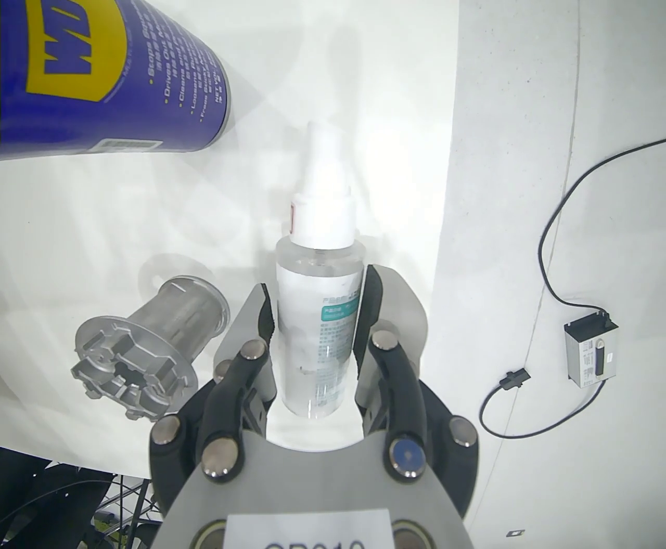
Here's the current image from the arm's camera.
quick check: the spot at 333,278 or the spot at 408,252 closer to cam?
The spot at 333,278
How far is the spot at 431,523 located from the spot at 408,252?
10.7cm
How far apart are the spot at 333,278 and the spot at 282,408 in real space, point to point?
15.5cm
